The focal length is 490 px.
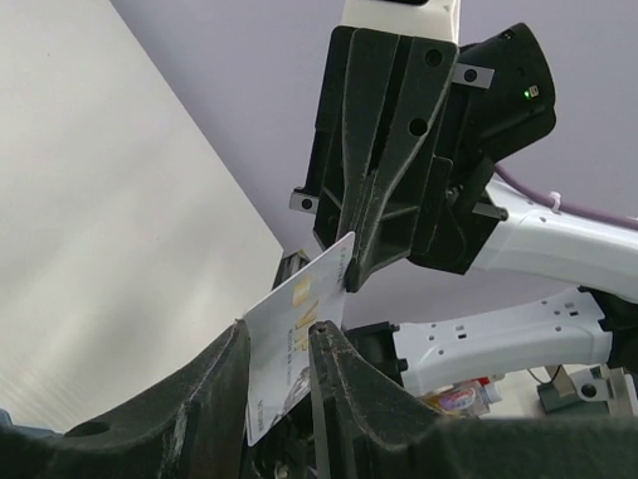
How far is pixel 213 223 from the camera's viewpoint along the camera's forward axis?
60.5 centimetres

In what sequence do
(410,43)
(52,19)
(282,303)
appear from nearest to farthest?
(282,303) < (410,43) < (52,19)

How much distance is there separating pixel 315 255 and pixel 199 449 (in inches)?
28.02

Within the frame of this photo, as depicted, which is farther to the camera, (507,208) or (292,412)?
(292,412)

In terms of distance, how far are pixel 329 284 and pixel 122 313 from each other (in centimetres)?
27.4

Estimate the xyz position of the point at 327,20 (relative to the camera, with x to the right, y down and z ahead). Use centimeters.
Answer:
(1.0, -27.7, 64.3)

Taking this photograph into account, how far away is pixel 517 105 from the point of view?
312 mm

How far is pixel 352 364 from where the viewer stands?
0.10m

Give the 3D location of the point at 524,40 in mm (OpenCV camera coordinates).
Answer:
(124, -119, 309)

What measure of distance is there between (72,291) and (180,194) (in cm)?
22.6

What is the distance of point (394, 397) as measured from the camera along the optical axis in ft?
0.28

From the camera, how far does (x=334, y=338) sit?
12.3cm

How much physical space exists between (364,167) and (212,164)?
49.8 centimetres

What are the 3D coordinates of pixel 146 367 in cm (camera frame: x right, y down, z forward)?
(-14.2, 10.5, 39.2)

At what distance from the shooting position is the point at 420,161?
9.55 inches

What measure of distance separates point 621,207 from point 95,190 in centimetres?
69.1

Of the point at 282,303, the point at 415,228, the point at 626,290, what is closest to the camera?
the point at 282,303

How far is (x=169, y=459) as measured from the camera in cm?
7.3

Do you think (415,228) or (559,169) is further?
(559,169)

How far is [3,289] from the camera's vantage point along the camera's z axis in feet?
1.01

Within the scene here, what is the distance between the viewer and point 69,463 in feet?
0.14

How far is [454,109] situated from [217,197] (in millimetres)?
438

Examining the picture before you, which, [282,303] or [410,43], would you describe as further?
[410,43]
